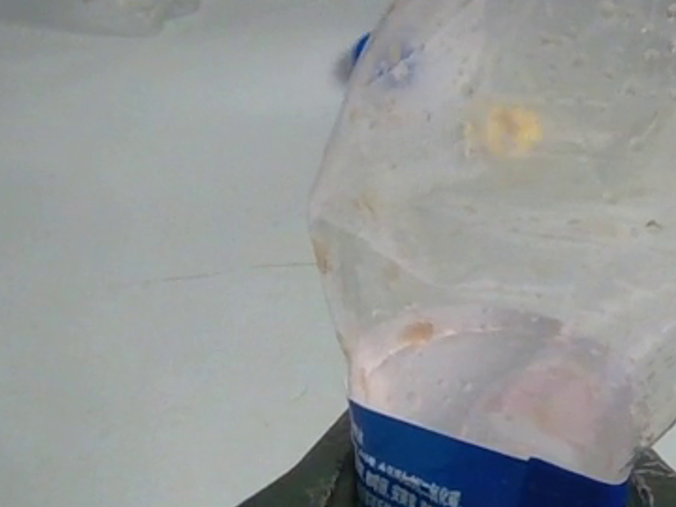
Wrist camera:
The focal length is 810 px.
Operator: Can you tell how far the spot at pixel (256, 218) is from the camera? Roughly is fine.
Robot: Maybe 17 inches.
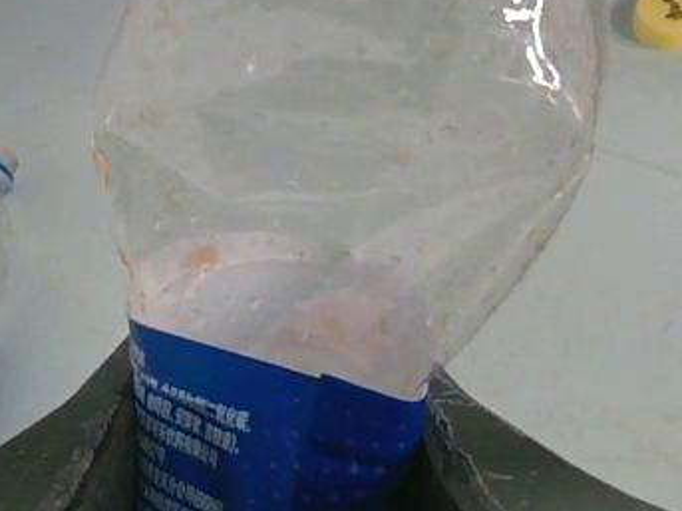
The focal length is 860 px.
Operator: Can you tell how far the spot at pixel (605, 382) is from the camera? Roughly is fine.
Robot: Maybe 13 inches.
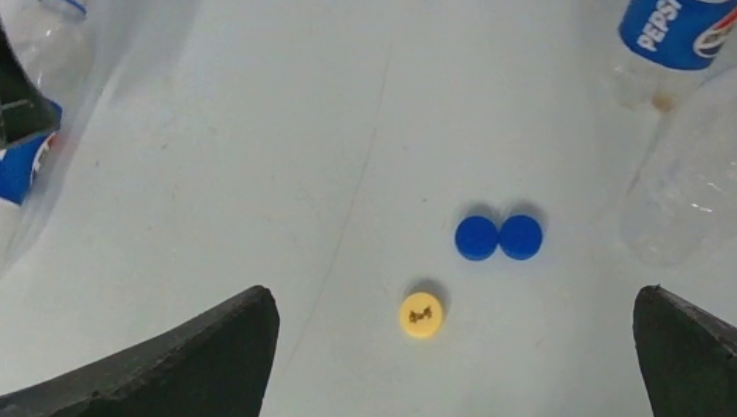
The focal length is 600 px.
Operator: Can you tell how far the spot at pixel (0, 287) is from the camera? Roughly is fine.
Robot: Maybe 18 inches.
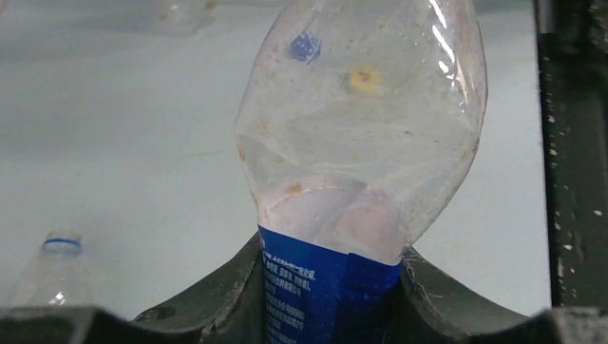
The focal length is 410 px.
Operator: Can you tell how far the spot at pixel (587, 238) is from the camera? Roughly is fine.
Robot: Maybe 12 inches.
